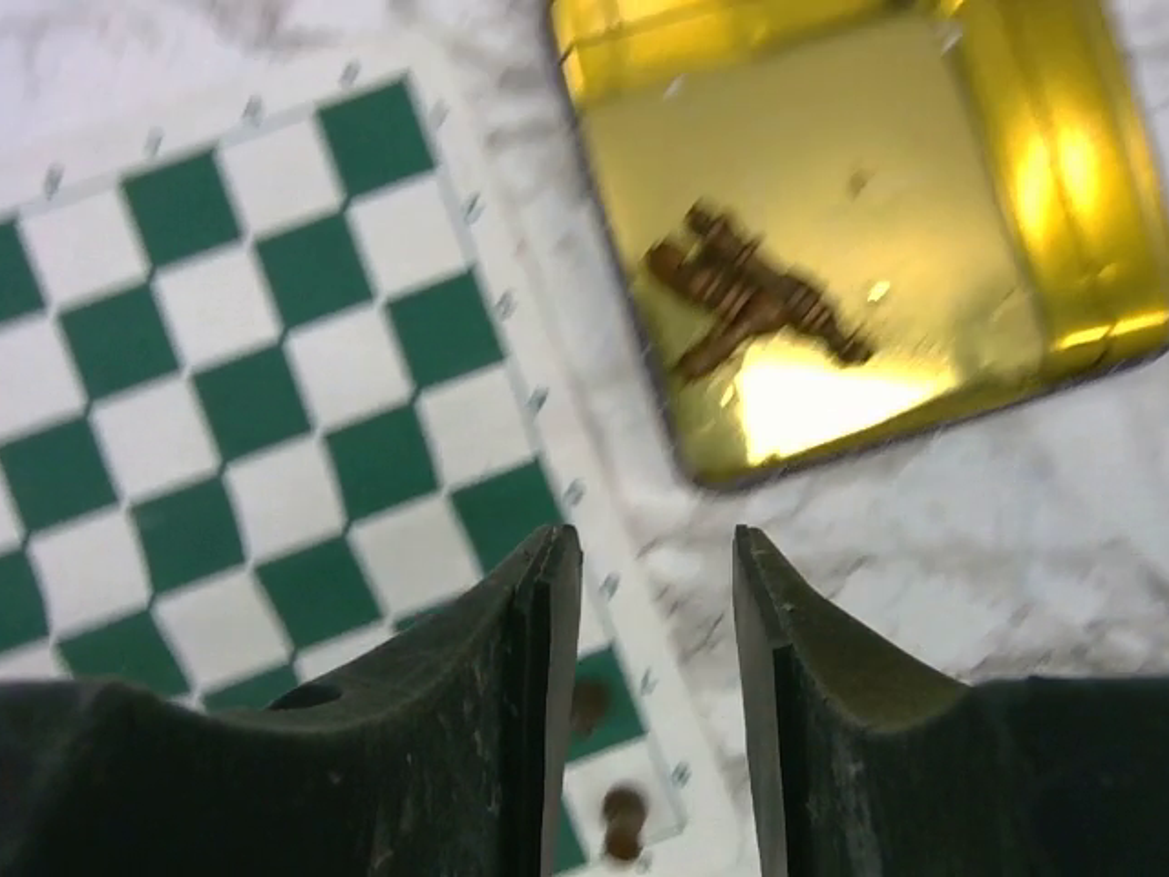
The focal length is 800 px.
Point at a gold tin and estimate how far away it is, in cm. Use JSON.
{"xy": [868, 159], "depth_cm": 29.2}
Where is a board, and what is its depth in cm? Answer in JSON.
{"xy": [243, 430], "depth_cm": 28.5}
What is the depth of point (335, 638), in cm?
28.6
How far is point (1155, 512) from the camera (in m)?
0.301
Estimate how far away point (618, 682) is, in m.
0.291
